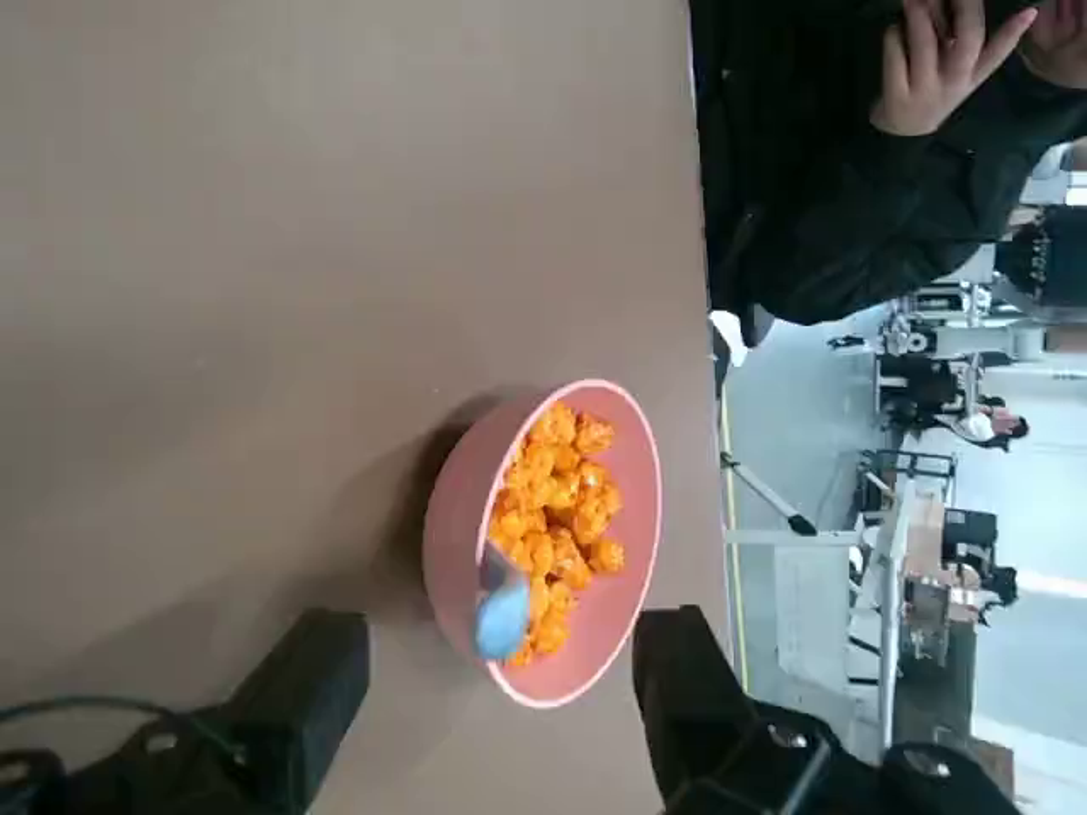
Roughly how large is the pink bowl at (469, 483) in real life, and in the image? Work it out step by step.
True span: about 12.2 cm
Edges: (541, 394), (541, 708)
Span in pixels = 708 - 394 = 314 px
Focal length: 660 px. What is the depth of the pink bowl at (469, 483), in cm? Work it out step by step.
Distance = focal length * true span / span in pixels = 660 * 12.2 / 314 = 25.6 cm
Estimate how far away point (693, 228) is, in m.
0.49
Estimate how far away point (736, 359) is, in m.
2.50
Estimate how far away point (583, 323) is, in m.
0.37
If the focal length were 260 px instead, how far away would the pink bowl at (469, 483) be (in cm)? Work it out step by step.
Distance = focal length * true span / span in pixels = 260 * 12.2 / 314 = 10.1 cm
